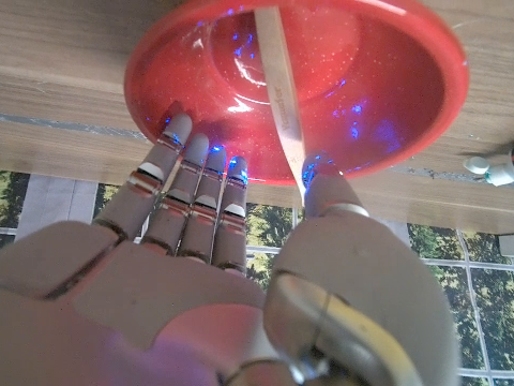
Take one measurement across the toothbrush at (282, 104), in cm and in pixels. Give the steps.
True span: about 1.5 cm
Edge pixels: (270, 107), (297, 102)
Apparent span = sqrt((297 - 270)^2 + (107 - 102)^2) = 27 px
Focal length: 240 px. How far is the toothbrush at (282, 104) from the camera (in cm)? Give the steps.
Distance = focal length * true span / apparent span = 240 * 1.5 / 27 = 13.3 cm
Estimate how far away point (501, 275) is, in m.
0.535
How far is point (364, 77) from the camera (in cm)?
14.0
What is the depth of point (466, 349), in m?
0.492
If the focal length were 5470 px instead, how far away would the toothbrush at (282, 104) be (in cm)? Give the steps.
Distance = focal length * true span / apparent span = 5470 * 1.5 / 27 = 303.9 cm
